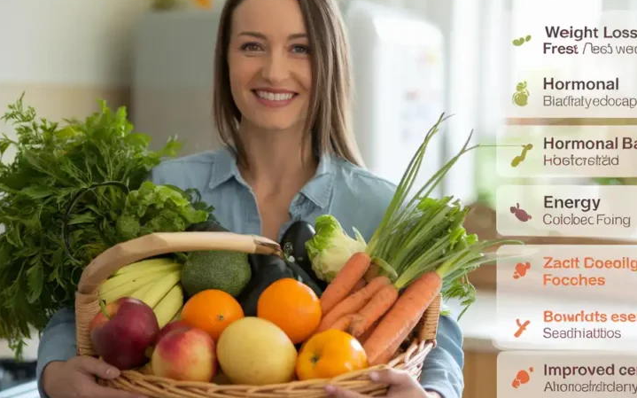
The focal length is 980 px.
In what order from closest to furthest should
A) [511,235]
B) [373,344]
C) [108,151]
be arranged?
[373,344], [108,151], [511,235]

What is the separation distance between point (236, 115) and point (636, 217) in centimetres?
174

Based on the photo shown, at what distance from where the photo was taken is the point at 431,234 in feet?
4.14

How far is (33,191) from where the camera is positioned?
1307 millimetres

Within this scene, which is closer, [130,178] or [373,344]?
[373,344]

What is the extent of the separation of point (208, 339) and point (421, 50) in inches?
90.5

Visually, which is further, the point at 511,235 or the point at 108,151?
the point at 511,235

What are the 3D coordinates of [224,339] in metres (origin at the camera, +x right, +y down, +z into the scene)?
(-0.10, 0.15, 1.07)

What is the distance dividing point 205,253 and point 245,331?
7.2 inches

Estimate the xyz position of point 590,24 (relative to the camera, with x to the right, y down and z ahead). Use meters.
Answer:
(0.97, -0.63, 3.57)

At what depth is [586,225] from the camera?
2.91 metres

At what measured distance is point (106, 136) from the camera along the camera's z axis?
1427 millimetres

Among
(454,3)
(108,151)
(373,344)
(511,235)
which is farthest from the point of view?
(454,3)

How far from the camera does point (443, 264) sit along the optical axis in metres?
1.25

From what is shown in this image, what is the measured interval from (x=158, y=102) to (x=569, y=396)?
5.19ft

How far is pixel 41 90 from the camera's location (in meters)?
2.80

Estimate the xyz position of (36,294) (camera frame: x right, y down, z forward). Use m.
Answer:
(-0.37, 0.12, 1.27)

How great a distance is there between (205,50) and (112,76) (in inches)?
13.0

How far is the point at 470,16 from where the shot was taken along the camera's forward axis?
12.6 ft

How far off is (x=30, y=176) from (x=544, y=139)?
7.07ft

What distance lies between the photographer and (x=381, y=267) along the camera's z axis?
49.1 inches

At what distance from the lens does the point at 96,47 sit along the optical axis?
3.07 m

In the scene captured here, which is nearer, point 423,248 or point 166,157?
point 423,248
